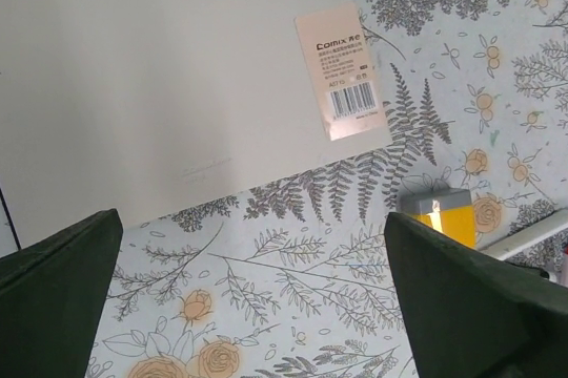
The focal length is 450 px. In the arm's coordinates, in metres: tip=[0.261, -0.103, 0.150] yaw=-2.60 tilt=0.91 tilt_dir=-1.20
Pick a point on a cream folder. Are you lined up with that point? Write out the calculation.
Cream folder: pixel (120, 11)
Going straight down, the gripper lands at: (209, 199)
Gap right in the picture ≈ -0.053 m
Gap up in the picture ≈ 0.110 m
Picture right, in the arm's axes = (cos(yaw), sin(yaw)) = (cos(-2.60), sin(-2.60)) = (-0.857, -0.516)
Picture up, in the arm's axes = (-sin(yaw), cos(yaw)) = (0.516, -0.857)
Move = gap right × picture right + gap up × picture up = -0.053 × (-0.857, -0.516) + 0.110 × (0.516, -0.857) = (0.102, -0.067) m
Target = tip + move = (0.261, -0.103) + (0.102, -0.067) = (0.363, -0.170) m
Distance to move = √(0.102² + (-0.067)²) = 0.122 m
Lined up (within 0.02 m)? 0.122 ≥ 0.02, so no
